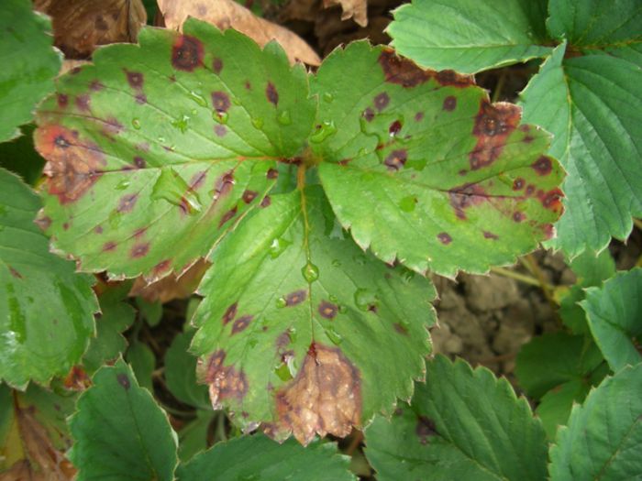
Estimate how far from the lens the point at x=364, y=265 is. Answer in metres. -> Roughly 0.233 m
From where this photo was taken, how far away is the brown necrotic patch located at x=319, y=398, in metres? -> Roughly 0.230 m
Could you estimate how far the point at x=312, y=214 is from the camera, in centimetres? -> Roughly 23.4 cm
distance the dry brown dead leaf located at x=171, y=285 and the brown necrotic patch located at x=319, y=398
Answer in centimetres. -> Roughly 8.3 cm
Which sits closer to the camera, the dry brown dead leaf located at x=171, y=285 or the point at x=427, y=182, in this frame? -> The point at x=427, y=182
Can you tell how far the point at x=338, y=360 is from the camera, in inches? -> Roughly 9.1 in
